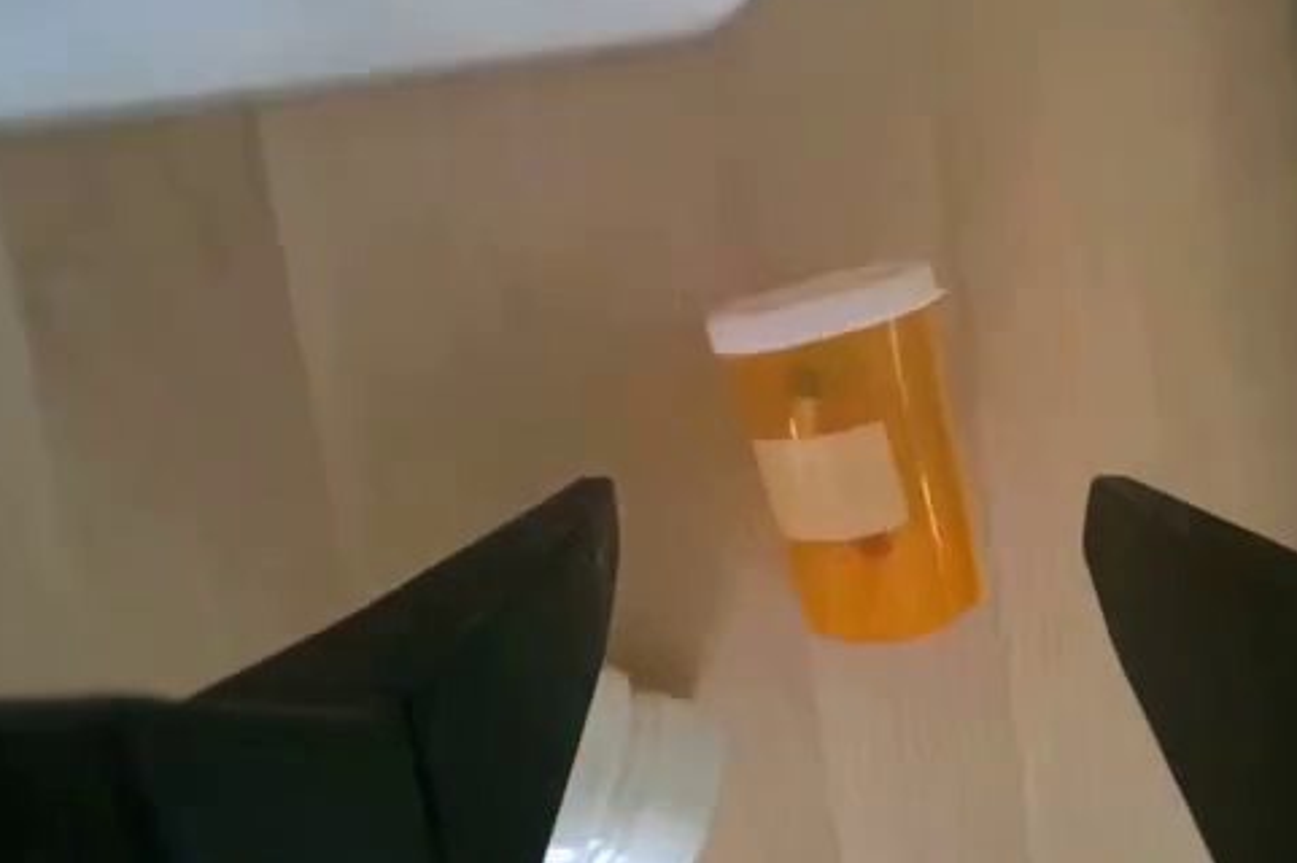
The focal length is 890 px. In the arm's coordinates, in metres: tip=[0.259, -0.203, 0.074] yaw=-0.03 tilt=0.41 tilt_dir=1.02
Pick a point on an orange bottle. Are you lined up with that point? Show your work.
Orange bottle: at (826, 343)
Where the gripper would land: (727, 473)
Error right in the image ≈ 0.012 m
Error up in the image ≈ 0.026 m
Image right, in the arm's axes = (cos(yaw), sin(yaw)) = (cos(-0.03), sin(-0.03)) = (1.000, -0.030)
Image up, in the arm's axes = (-sin(yaw), cos(yaw)) = (0.030, 1.000)
Move = error right * image right + error up * image up = 0.012 * (1.000, -0.030) + 0.026 * (0.030, 1.000) = (0.013, 0.026) m
Target = tip + move = (0.259, -0.203) + (0.013, 0.026) = (0.272, -0.177) m
Length of the move = sqrt(0.013^2 + 0.026^2) = 0.029 m
Lined up (within 0.02 m)? 0.029 >= 0.02, so no
